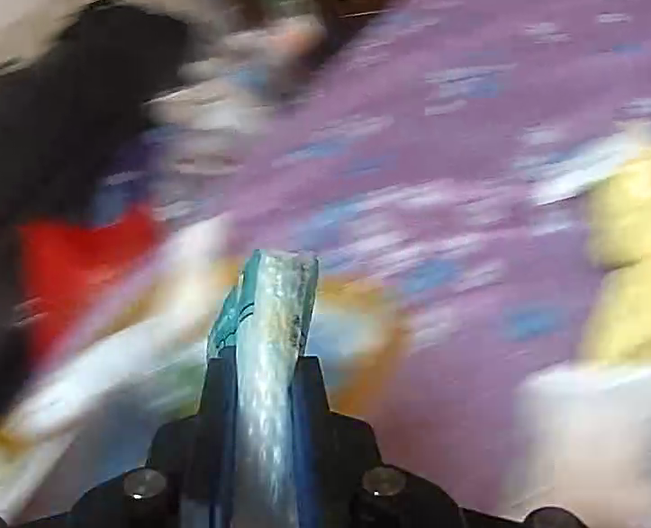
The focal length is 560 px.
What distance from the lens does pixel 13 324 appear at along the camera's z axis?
3.265ft

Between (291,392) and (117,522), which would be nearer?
(117,522)

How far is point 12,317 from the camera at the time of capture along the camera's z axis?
3.272 feet

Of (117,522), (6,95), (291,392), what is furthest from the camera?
(6,95)

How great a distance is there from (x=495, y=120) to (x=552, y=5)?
0.24 metres

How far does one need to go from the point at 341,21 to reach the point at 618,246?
1345mm

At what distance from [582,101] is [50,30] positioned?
4.767ft

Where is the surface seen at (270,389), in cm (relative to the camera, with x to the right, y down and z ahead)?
(-1.1, 2.7, 11.6)

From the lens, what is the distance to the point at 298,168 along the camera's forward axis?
0.47m

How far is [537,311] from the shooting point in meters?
0.28

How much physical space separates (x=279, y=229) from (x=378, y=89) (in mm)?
221

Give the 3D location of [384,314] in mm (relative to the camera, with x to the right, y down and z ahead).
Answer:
(29, 25, 275)

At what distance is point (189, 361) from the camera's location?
294 mm

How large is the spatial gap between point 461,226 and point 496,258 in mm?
36

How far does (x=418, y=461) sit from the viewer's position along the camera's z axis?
24.4 cm

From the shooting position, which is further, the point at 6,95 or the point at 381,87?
the point at 6,95

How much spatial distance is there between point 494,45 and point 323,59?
33.33 inches

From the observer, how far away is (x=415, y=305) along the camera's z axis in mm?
317

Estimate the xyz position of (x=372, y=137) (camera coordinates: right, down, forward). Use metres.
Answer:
(0.042, -0.109, 0.470)

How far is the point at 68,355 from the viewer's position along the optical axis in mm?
395

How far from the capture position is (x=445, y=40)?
0.56m

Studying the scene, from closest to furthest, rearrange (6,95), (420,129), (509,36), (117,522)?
(117,522)
(420,129)
(509,36)
(6,95)

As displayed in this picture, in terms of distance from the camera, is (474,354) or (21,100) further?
(21,100)
